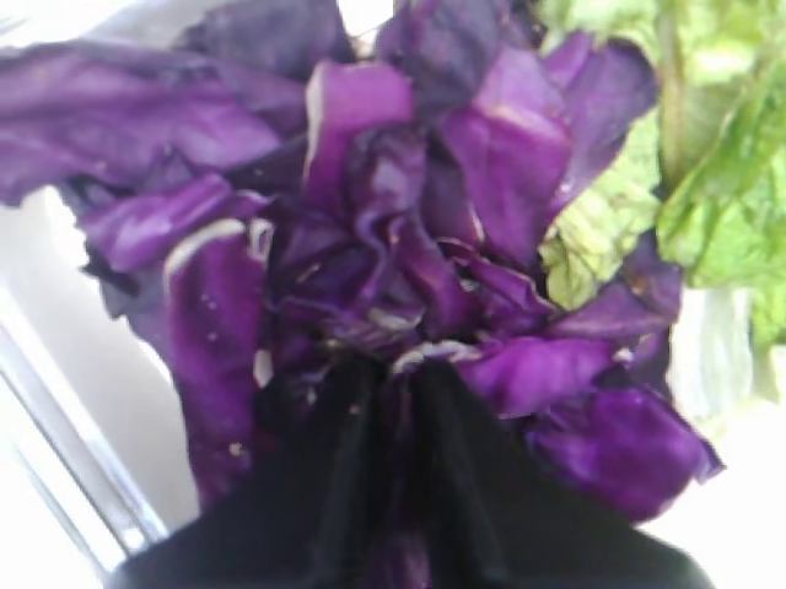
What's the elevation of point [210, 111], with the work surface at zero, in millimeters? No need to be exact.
27
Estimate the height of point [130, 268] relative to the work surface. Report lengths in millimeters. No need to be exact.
39
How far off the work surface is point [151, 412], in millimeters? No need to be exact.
0
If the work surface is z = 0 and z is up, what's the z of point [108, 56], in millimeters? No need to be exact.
34
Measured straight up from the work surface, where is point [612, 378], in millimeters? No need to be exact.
0
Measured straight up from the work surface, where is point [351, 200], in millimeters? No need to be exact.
30
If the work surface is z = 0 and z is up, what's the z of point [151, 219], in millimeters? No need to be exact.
39
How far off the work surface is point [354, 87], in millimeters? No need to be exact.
30
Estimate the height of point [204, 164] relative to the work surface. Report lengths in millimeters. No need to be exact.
30
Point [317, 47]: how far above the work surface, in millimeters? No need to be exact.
19
